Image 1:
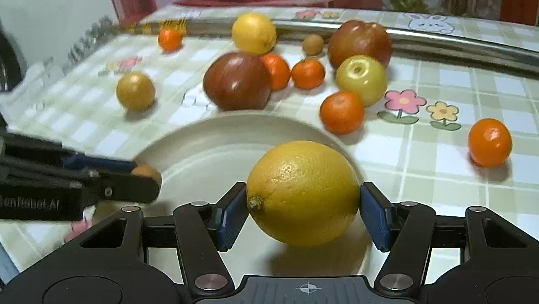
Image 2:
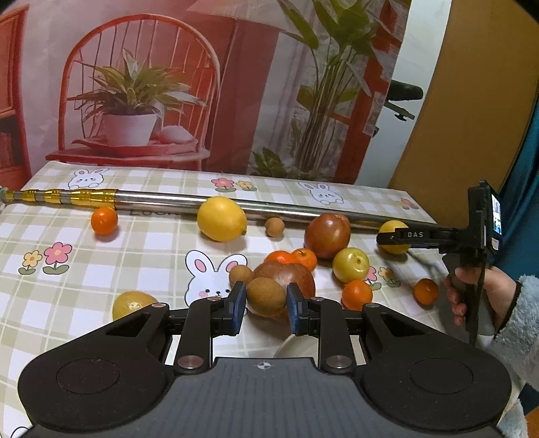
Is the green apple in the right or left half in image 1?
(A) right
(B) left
(A) right
